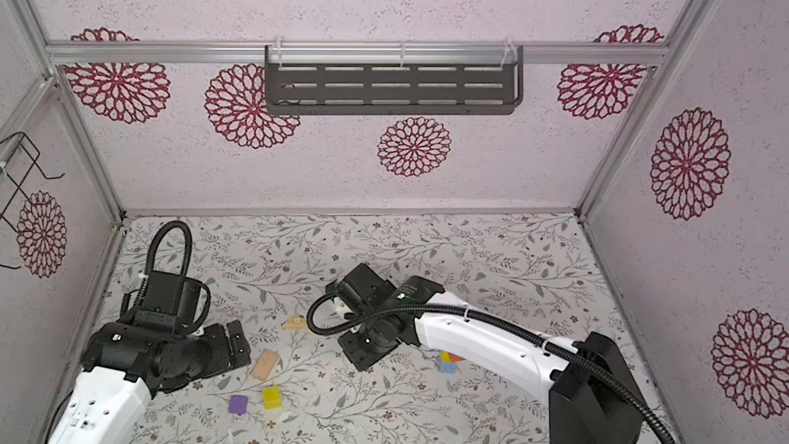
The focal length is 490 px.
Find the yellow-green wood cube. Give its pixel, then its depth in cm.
(273, 399), 92.4 cm
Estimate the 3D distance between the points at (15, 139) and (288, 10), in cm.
52.5
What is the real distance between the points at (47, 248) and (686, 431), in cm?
129.0
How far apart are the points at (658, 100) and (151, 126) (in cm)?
106.6
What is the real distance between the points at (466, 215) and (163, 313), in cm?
86.3
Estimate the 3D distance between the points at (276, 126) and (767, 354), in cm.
97.5
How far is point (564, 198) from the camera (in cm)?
125.7
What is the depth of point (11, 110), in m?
0.880
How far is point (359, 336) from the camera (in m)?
0.780
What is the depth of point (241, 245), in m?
1.180
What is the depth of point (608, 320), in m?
1.042
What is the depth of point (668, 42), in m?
0.941
